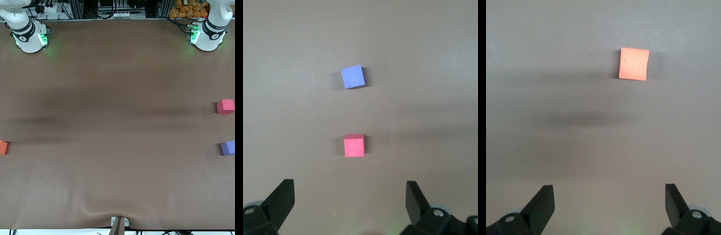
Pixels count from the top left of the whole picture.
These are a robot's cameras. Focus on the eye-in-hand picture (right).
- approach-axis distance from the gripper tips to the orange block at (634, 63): 26.8 cm
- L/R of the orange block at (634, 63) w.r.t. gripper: Right
